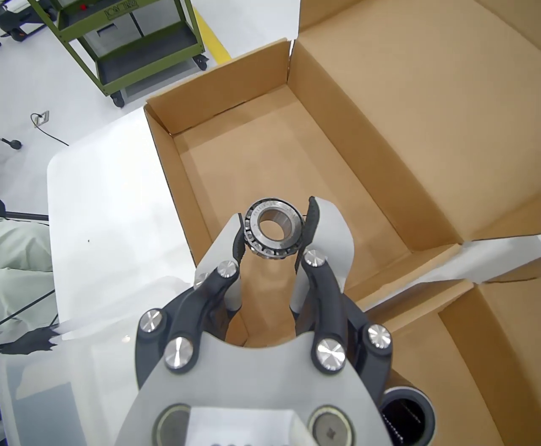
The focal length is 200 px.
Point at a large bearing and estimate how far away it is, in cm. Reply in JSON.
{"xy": [279, 211], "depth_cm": 12.2}
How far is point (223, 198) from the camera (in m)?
0.265
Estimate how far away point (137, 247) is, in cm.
26.2
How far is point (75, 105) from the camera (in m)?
1.260
